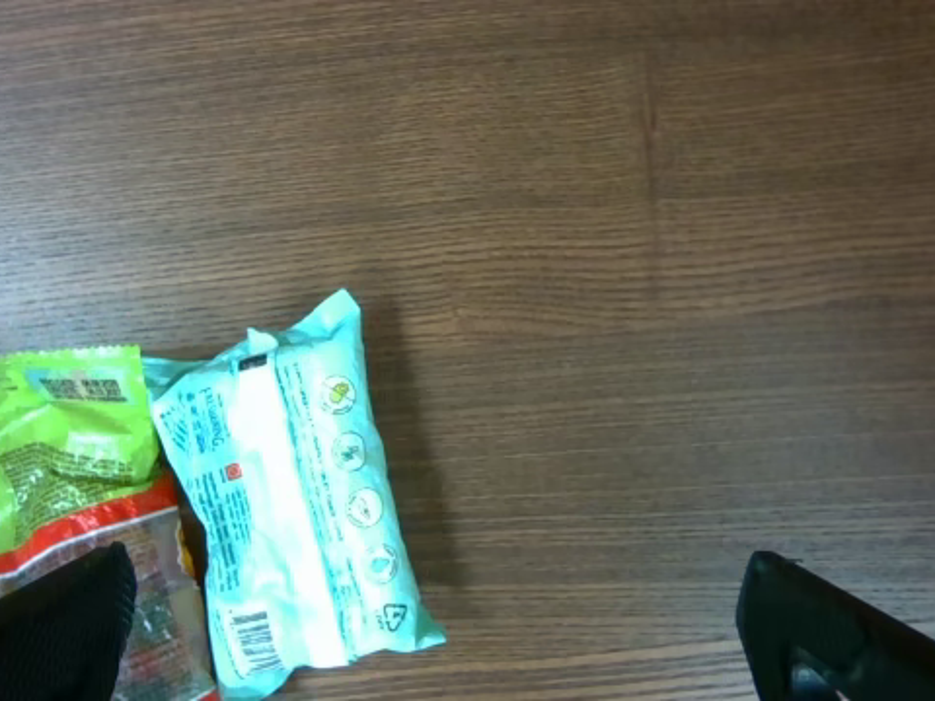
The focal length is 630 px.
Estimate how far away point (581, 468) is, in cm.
23.3
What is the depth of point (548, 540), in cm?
23.3
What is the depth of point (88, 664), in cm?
8.3
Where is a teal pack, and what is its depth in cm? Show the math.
Location: (261, 411)
Opposite edges: (201, 520), (383, 472)
Span in pixels = √((383 − 201)² + (520 − 472)²) = 188 px
Actual span ≈ 6.4 cm
Depth = focal length × actual span / span in pixels = 630 × 6.4 / 188 = 21.4 cm
